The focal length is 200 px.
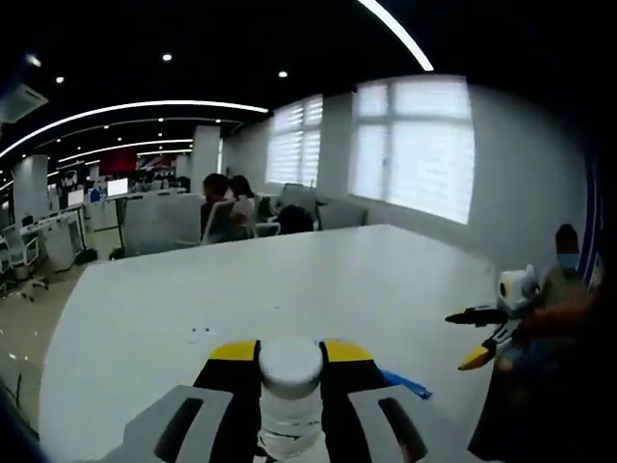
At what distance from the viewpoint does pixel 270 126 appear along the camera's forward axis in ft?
12.775

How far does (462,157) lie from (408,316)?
189.7cm

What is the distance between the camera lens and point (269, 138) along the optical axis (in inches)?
155.96

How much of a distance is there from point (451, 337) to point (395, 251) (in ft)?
2.203

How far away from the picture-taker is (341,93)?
237.2 cm

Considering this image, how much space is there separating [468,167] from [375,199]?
47.89 inches

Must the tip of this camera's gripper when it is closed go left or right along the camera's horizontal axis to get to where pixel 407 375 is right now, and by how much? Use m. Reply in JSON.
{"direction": "right", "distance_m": 0.229}

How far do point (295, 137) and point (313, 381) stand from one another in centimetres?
381.4

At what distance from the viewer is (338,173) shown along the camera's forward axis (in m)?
2.711

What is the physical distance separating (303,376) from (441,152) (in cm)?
232.3

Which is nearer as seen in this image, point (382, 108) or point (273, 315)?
point (273, 315)

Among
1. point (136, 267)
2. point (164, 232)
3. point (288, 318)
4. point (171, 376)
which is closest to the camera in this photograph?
point (171, 376)

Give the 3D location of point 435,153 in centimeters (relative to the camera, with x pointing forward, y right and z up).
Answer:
(163.8, 141.1, 94.7)

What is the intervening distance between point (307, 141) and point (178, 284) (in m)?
3.183

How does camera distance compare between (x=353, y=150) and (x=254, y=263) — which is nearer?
(x=254, y=263)

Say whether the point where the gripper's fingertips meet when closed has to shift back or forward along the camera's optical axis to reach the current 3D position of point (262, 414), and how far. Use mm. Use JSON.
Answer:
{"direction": "forward", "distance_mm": 122}

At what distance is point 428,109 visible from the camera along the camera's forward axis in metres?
1.537

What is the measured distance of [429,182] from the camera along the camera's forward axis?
176.8 centimetres

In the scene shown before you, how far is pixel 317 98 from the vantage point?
2756 millimetres

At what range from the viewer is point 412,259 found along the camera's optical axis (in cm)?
93.9

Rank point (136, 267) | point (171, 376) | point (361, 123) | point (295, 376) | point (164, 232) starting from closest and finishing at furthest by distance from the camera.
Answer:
point (295, 376), point (171, 376), point (136, 267), point (164, 232), point (361, 123)

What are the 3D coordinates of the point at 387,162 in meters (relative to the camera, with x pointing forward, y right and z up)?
(2.123, 1.024, 0.967)

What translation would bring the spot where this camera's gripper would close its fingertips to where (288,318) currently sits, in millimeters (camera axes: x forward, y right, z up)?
(377, -28, -140)

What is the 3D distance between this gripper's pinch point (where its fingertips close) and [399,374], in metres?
0.370

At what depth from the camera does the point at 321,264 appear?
822 mm

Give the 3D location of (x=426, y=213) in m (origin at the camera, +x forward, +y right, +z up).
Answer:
(1.849, 1.335, 0.326)

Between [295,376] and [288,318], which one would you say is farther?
[288,318]
